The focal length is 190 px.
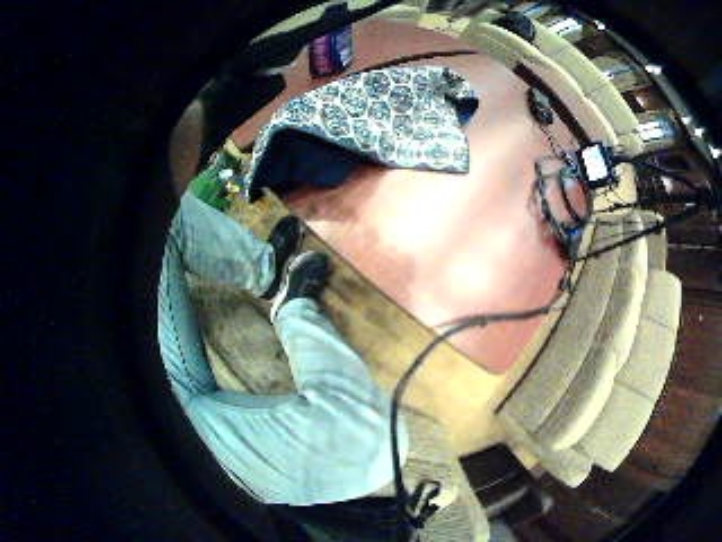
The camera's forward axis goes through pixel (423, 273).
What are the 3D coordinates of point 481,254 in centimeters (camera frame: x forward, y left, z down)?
(26.4, -8.6, -2.9)

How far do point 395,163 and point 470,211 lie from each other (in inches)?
5.00

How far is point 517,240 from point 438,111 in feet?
0.814

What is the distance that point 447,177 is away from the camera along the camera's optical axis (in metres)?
0.257

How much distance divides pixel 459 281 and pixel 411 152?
19.3 centimetres

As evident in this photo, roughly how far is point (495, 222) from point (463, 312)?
14.8cm

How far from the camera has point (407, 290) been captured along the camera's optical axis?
0.235 m

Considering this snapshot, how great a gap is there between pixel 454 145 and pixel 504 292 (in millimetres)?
239

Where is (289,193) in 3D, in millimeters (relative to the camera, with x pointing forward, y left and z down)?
(209, 198, -119)

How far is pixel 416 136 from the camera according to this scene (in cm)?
21.6

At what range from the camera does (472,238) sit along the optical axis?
259 millimetres

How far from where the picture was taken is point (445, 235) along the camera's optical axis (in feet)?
0.817

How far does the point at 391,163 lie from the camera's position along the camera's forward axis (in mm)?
219

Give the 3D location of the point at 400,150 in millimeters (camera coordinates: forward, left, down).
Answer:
(215, 31, -169)

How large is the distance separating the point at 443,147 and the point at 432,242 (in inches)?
5.64

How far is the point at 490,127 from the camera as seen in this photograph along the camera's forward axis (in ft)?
0.896

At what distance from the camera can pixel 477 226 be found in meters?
0.262

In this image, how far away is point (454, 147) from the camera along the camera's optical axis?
0.230 meters
